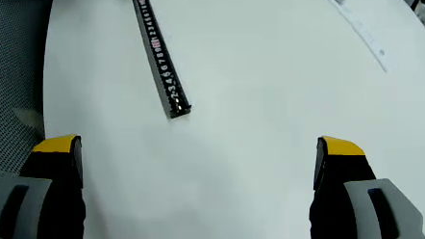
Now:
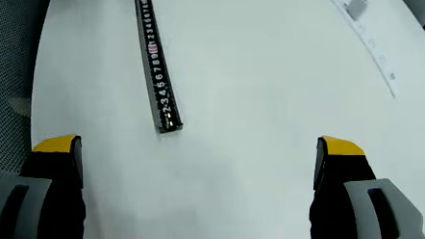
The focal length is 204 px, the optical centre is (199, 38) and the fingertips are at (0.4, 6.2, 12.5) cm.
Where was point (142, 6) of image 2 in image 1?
[141, 6]
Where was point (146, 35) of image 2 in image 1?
[148, 31]
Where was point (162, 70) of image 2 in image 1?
[167, 61]
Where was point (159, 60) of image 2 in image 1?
[162, 52]
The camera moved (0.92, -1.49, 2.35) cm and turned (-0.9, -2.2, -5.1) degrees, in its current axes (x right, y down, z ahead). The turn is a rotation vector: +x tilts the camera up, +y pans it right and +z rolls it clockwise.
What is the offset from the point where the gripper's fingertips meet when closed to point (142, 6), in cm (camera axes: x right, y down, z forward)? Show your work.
Same point in image 1: (141, 6)
Lens distortion: small
Without the rotation = (141, 6) rotated by (0.9, 2.2, 5.1) degrees = (152, -2)
Parallax in x = 152 - 142 = 10 px
Pixels from centre = 152 - 199 = -47 px
Depth = (focal length * move right - pixels from centre * move ahead) / parallax = (204 * 0.92 - (-47) * 2.35) / 10 = (187.68 - (-110.45)) / 10 = 298.13 / 10 = 29.8 cm
Right of the camera ~ -8.6 cm
Down from the camera ~ -4.9 cm
Offset = (right, down, depth) - fingertips = (-8.6, -4.9, 29.8) - (0.4, 6.2, 12.5) = (-9.0, -11.1, 17.3) cm
If I closed now, would that point be between the fingertips? no
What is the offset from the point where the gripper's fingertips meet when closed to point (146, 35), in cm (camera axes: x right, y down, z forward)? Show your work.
Same point in image 1: (148, 31)
Lens distortion: small
Without the rotation = (148, 31) rotated by (0.9, 2.2, 5.1) degrees = (157, 24)
Parallax in x = 157 - 146 = 11 px
Pixels from centre = 157 - 199 = -42 px
Depth = (focal length * move right - pixels from centre * move ahead) / parallax = (204 * 0.92 - (-42) * 2.35) / 11 = (187.68 - (-98.7)) / 11 = 286.38 / 11 = 26.0 cm
Right of the camera ~ -6.9 cm
Down from the camera ~ -0.5 cm
Offset = (right, down, depth) - fingertips = (-6.9, -0.5, 26.0) - (0.4, 6.2, 12.5) = (-7.3, -6.7, 13.5) cm
If I closed now, would that point be between the fingertips? no
